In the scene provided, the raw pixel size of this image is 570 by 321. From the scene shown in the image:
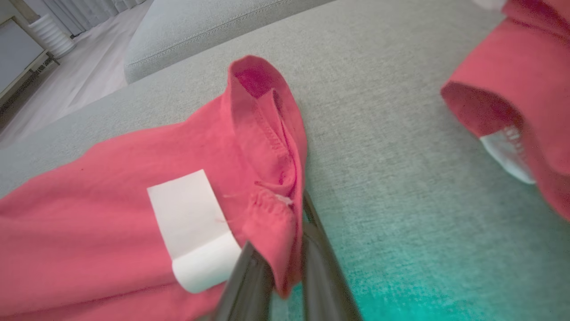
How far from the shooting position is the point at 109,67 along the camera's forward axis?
154.6 centimetres

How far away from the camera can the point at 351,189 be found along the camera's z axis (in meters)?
0.101

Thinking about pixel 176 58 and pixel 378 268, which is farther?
pixel 176 58

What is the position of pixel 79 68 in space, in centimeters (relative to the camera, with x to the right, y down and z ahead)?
(-178.0, -94.4, 180.9)

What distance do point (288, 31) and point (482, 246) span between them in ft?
0.755

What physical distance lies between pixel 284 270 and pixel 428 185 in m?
0.070

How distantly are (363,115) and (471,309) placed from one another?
9.6 centimetres

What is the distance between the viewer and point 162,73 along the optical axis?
25.3cm

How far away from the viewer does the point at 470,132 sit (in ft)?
0.331

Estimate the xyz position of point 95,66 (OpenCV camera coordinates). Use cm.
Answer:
(-151.9, -89.7, 169.1)

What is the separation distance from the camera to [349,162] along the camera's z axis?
108 millimetres

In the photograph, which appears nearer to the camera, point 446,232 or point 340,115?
point 446,232

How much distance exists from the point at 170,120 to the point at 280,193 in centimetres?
12.7

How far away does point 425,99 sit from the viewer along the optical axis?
0.386 ft

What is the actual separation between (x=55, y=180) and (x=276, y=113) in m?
0.143

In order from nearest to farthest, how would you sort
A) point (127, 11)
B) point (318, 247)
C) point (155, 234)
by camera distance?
point (318, 247)
point (155, 234)
point (127, 11)

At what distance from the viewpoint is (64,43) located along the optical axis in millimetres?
2303

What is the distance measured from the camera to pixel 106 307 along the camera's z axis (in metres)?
0.093

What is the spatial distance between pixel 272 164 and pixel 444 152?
79mm

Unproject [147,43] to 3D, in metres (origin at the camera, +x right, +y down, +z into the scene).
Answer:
(-0.284, -0.276, 0.439)

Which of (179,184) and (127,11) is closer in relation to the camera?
(179,184)

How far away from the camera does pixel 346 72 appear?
0.481 ft

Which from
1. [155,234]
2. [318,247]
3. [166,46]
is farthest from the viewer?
[166,46]
